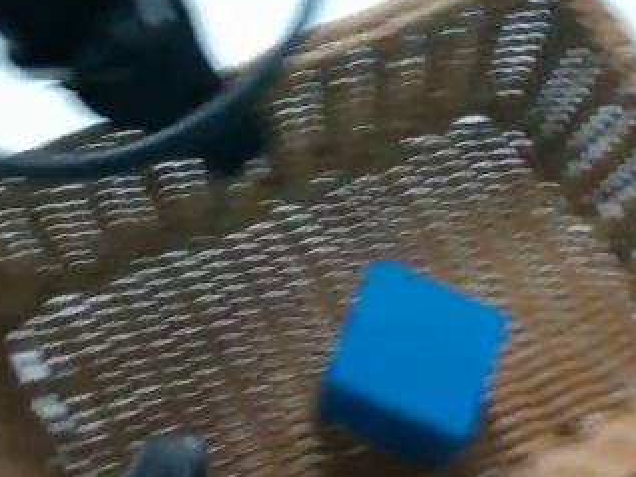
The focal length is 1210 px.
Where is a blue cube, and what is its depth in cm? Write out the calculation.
Position in the image: (419, 346)
Edge pixels: (383, 446), (444, 288)
Span in pixels = sqrt((444 - 383)^2 + (446 - 288)^2) = 169 px
True span: about 7.1 cm
Depth = focal length * true span / span in pixels = 1210 * 7.1 / 169 = 50.8 cm
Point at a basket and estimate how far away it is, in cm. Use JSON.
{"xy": [477, 130], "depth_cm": 59.8}
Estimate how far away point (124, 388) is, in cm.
52.6
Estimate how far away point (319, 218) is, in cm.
57.7
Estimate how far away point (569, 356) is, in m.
0.54
